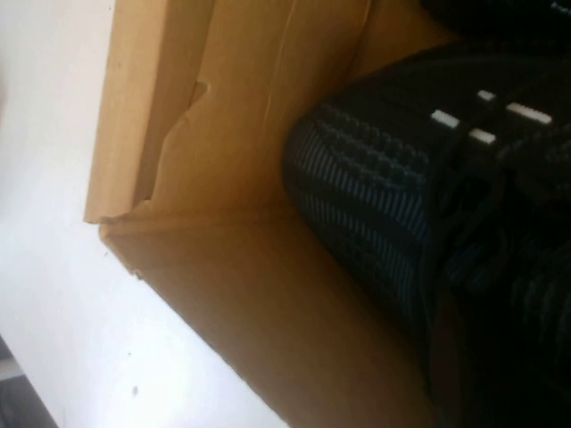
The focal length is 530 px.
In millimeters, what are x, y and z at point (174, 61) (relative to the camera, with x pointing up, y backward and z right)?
(57, -194, -37)

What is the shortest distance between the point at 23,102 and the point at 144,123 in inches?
17.42

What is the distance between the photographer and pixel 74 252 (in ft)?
1.655

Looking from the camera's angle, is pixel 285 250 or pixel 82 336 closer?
pixel 285 250

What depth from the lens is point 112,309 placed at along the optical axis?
1.505 ft

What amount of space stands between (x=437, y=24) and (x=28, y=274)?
19.86 inches

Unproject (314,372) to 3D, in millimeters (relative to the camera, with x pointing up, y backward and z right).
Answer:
(-46, -161, 11)

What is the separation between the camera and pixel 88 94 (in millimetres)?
473

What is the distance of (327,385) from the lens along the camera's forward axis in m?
0.157

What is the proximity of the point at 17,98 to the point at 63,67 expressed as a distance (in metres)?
0.115

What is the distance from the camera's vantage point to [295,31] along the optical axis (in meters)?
0.221

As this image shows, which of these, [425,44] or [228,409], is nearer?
[425,44]

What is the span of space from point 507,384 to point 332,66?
0.187 m

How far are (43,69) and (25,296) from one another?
242 mm

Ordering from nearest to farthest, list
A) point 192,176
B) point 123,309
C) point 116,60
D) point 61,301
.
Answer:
point 116,60, point 192,176, point 123,309, point 61,301

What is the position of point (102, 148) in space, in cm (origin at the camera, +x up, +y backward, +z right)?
(2.6, -19.9, -6.5)

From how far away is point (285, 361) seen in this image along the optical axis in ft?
0.531

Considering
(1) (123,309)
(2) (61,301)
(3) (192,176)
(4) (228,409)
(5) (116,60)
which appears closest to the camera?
(5) (116,60)

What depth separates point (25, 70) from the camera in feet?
1.851

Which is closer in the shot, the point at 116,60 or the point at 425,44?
the point at 116,60

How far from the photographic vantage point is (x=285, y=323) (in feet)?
0.592

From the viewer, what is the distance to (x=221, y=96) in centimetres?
21.1

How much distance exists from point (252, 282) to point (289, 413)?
6.4 cm
